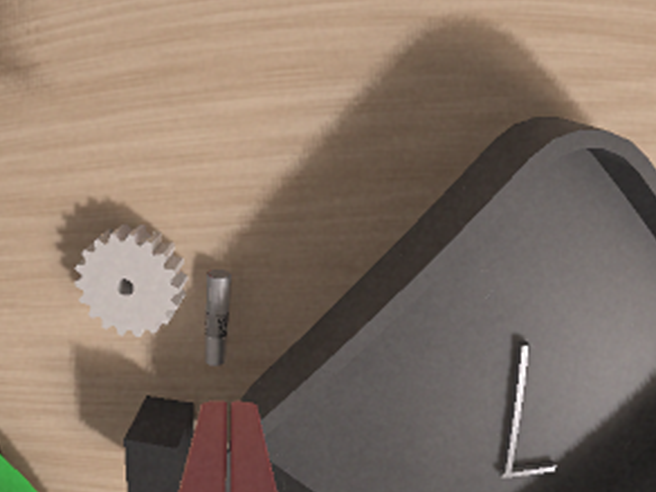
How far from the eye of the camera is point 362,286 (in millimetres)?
234

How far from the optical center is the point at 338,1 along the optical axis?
0.207 m

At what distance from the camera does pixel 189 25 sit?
20.9 centimetres

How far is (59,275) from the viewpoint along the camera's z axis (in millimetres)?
243

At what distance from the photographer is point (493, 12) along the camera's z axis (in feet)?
0.685

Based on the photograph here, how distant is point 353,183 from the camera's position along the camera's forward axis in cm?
23.1

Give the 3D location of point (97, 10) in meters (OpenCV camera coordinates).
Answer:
(-0.094, -0.101, 0.205)

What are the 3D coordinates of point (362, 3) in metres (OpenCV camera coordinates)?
(0.016, -0.096, 0.208)

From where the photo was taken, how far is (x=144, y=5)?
0.206 meters

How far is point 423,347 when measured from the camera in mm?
251
